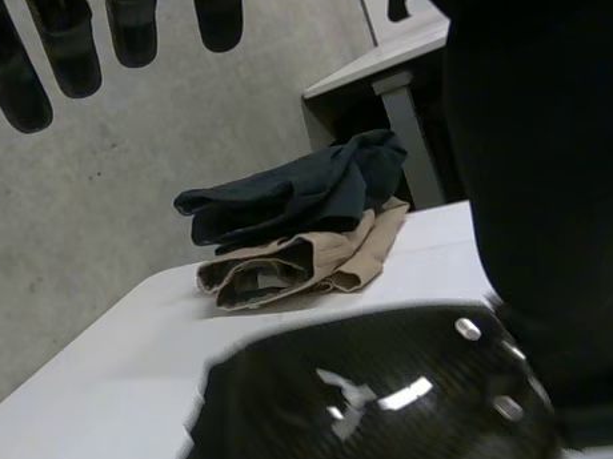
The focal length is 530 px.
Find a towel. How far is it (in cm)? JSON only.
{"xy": [316, 261], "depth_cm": 54.2}
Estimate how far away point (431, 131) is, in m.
1.695
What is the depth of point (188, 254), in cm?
110.4
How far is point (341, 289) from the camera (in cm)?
57.9
